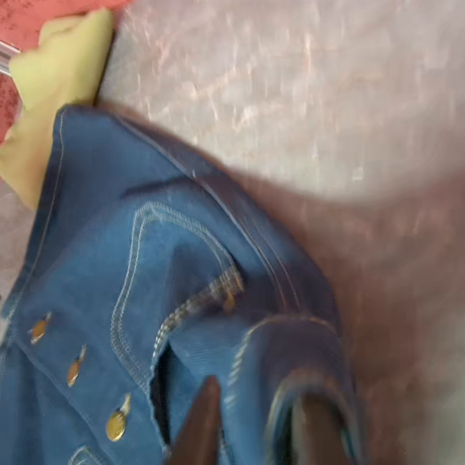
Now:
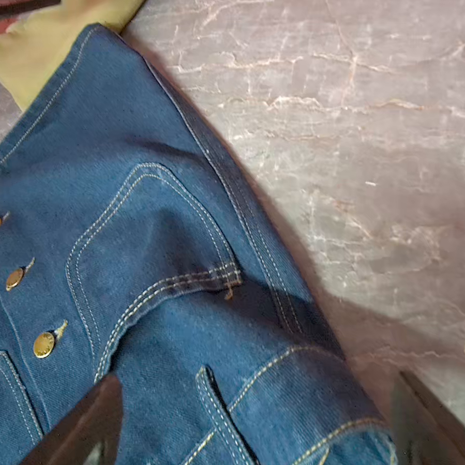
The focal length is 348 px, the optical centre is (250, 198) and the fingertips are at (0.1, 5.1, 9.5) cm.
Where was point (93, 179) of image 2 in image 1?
[107, 247]
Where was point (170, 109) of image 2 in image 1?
[152, 151]
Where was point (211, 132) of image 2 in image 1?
[193, 154]
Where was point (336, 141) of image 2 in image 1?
[312, 141]
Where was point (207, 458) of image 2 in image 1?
out of view
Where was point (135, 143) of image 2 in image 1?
[128, 194]
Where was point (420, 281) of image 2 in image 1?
[440, 273]
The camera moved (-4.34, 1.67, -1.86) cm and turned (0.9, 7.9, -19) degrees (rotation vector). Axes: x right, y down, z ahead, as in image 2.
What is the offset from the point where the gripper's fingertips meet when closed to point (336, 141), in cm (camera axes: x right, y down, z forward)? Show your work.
Same point in image 1: (312, 141)
Lens distortion: small
Corrected for the turn = (312, 141) rotated by (-0.9, -7.9, 19) degrees = (278, 162)
Parallax in x = 278 - 336 = -58 px
Pixels from centre = 278 - 250 = 28 px
Depth = (focal length * move right - pixels from centre * move ahead) / parallax = (348 * (-4.34) - 28 * (-1.86)) / (-58) = (-1510.32 - (-52.08)) / (-58) = -1458.24 / (-58) = 25.1 cm
Right of the camera ~ 6.2 cm
Down from the camera ~ -3.9 cm
From the fingertips = (right, down, depth) - fingertips = (6.2, -3.9, 25.1) - (0.1, 5.1, 9.5) = (6.1, -9.0, 15.6) cm
Would closing now pinch that exact spot? no
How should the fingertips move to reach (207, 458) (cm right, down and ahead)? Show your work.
Same point in image 1: out of view, so can't triangulate
Estimated depth ~ 18.7 cm
Right of the camera ~ -2.3 cm
Down from the camera ~ 13.0 cm
From the fingertips = (right, down, depth) - fingertips = (-2.3, 13.0, 18.7) - (0.1, 5.1, 9.5) = (-2.4, 7.9, 9.2) cm
Would closing now pinch that exact spot? no
